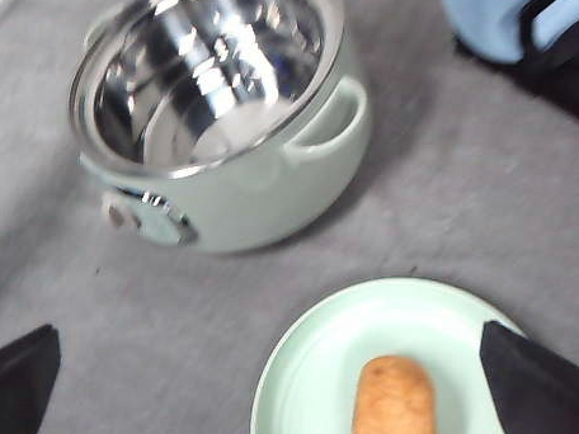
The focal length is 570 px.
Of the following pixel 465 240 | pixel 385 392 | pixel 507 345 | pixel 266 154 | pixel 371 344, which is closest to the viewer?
pixel 507 345

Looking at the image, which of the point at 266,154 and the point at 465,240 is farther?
the point at 465,240

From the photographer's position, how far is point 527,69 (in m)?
0.49

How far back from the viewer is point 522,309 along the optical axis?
1.373ft

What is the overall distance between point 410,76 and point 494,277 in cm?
22.2

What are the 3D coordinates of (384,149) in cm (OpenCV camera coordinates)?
(8.6, -6.2, 52.4)

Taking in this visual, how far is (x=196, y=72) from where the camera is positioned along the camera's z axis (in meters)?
0.55

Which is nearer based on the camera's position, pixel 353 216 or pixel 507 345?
pixel 507 345

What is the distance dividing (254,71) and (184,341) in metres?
0.27

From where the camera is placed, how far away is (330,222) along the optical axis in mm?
501

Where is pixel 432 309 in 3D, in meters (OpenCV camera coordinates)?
(0.103, 0.066, 0.421)

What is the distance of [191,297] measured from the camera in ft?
1.65

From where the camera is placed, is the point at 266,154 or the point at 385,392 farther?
the point at 266,154

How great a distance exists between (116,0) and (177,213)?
1.603 ft

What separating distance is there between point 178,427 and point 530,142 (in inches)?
14.39

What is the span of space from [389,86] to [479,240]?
0.19 m

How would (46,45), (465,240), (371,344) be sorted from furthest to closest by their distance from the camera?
(46,45) → (465,240) → (371,344)

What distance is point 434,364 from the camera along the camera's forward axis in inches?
16.08

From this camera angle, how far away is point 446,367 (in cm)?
40.6

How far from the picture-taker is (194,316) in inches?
19.36

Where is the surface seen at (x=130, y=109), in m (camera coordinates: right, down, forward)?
(-0.145, -0.098, 0.518)

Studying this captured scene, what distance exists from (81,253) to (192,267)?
128 mm

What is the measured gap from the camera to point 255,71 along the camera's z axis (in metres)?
0.56
